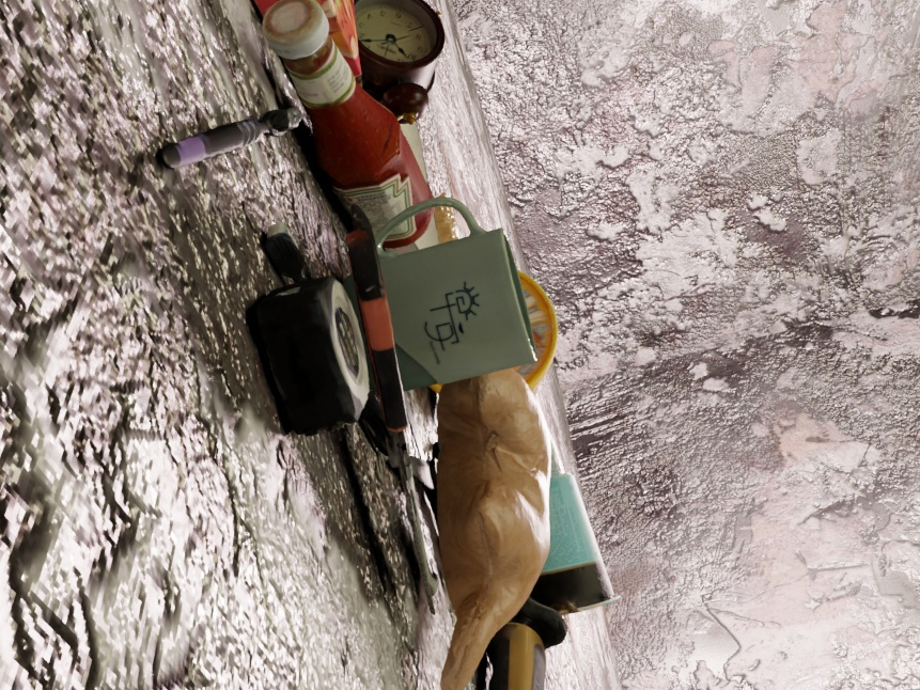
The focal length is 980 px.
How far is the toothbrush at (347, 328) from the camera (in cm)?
53.3
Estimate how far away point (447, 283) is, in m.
0.56
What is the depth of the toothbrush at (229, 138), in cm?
45.6
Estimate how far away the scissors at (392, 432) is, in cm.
53.2
